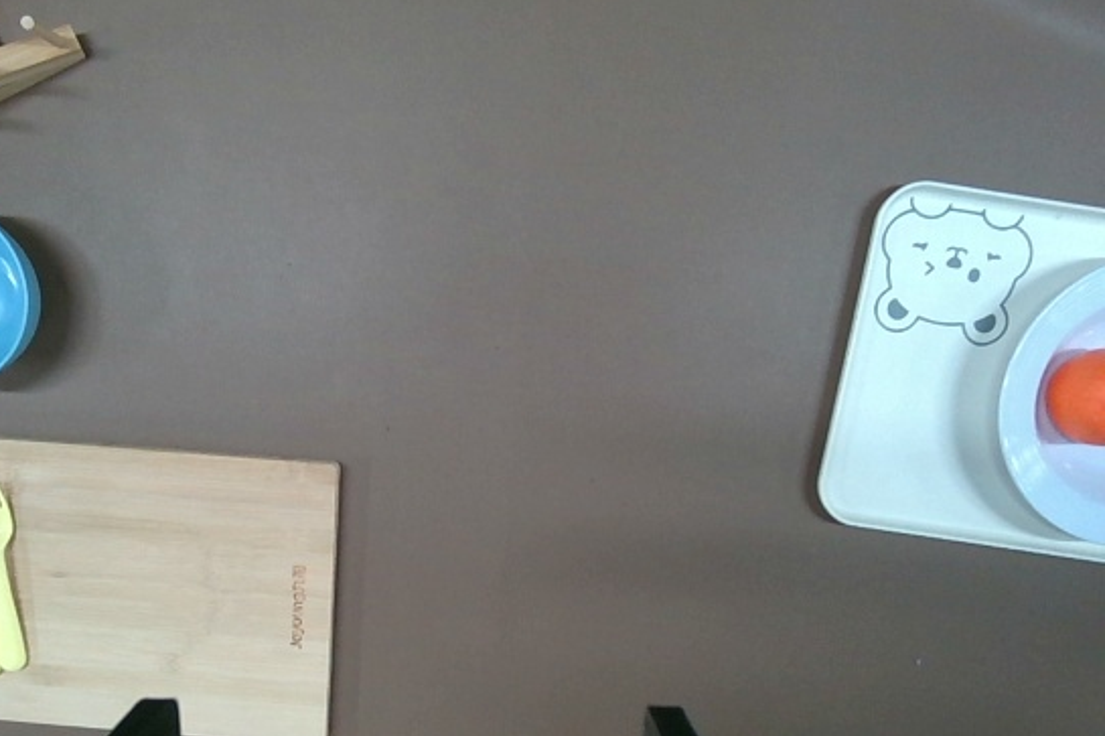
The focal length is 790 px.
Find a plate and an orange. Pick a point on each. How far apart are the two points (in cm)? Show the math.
Plate: pixel (1057, 473), depth ≈ 61.2 cm
Orange: pixel (1075, 388), depth ≈ 56.9 cm
Gap in the image plane ≈ 6.6 cm
Depth gap = 61.2 − 56.9 = 4.3 cm
Total distance = √(gap in the image plane² + depth gap²) = √(6.6² + 4.3²) = 7.9 cm
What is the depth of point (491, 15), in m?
0.58
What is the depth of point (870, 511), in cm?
61.8
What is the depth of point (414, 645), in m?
0.65
